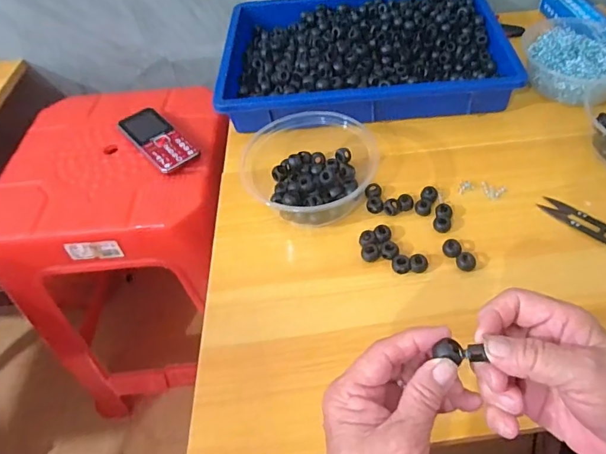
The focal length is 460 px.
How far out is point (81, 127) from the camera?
0.673 meters

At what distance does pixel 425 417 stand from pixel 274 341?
0.182 metres

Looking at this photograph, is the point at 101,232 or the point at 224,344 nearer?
the point at 224,344

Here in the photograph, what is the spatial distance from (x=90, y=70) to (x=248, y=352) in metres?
0.602

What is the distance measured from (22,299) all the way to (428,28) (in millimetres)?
645

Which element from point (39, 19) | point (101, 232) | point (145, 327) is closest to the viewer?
point (101, 232)

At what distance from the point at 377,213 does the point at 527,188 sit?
16.7cm

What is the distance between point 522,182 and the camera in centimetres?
47.6

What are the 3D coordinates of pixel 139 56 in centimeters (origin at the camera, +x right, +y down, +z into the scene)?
(-26.1, -28.1, 75.9)

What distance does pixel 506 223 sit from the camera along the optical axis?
1.471ft

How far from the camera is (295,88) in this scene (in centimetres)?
54.3

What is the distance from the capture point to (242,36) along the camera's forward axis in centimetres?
66.3

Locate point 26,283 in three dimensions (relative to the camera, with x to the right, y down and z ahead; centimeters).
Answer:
(-34.2, 6.5, 64.4)

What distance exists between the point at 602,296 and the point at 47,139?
0.691 meters

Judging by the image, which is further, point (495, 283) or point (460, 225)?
point (460, 225)

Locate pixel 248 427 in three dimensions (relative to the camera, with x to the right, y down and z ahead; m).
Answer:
(-0.037, 0.150, 0.382)

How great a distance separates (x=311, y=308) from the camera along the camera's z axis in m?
0.429

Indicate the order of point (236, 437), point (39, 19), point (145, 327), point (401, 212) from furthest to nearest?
1. point (145, 327)
2. point (39, 19)
3. point (401, 212)
4. point (236, 437)

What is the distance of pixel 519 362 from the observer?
251mm

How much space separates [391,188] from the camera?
49.6 centimetres

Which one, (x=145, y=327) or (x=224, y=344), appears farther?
(x=145, y=327)

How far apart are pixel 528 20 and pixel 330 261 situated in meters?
0.528

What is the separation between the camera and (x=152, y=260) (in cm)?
60.6
